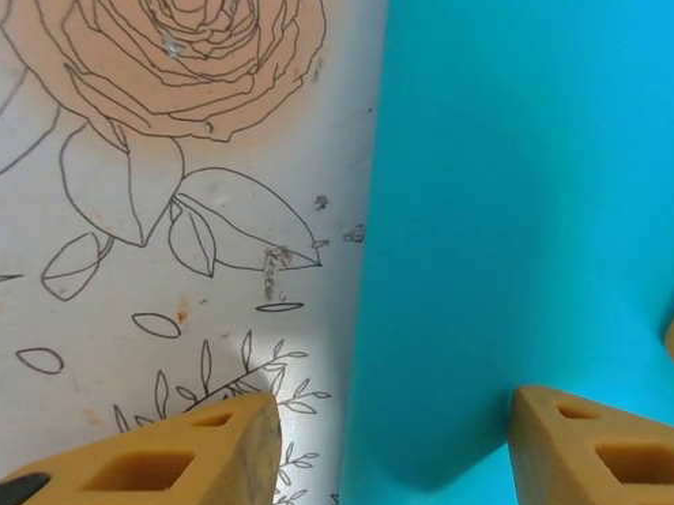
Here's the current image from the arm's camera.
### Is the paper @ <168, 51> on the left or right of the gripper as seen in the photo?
left

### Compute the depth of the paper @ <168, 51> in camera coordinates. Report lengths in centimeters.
7.2 centimetres

